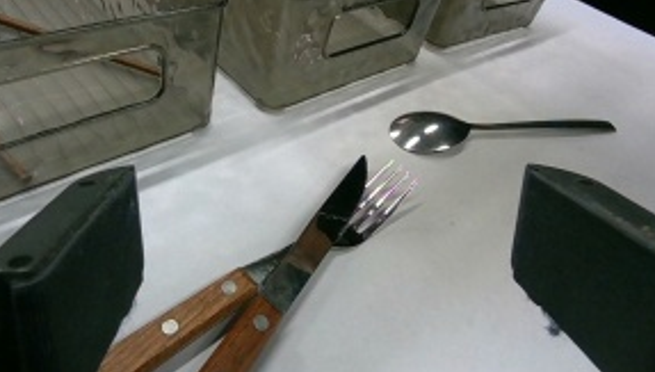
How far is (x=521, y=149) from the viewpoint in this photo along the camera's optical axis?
331 millimetres

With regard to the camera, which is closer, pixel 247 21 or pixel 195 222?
pixel 195 222

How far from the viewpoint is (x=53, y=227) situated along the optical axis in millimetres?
69

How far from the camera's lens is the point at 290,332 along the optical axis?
200 mm

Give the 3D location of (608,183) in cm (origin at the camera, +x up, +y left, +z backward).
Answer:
(0.2, -17.7, -32.8)

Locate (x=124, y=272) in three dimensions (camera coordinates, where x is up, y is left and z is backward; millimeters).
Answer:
(-15, 36, -86)

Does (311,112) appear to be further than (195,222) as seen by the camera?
Yes

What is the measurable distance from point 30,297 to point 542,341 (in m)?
0.220

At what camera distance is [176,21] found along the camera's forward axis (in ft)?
0.679

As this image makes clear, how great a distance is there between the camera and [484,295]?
237 millimetres

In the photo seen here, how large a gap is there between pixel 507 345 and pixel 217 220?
138mm

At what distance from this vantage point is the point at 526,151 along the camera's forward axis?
0.330m

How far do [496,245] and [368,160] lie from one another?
0.264 feet

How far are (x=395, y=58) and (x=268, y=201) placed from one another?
168 mm

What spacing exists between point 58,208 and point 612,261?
0.286 feet

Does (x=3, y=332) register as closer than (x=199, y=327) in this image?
Yes

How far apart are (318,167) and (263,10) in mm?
89

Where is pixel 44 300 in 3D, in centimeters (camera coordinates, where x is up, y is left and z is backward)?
(-1.4, 3.5, -5.9)

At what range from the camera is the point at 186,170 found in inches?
9.69

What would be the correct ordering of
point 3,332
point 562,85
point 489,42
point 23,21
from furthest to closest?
point 489,42, point 562,85, point 23,21, point 3,332

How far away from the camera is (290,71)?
0.280 meters

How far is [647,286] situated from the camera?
0.076m

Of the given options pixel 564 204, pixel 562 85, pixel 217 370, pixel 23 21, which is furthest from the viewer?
pixel 562 85
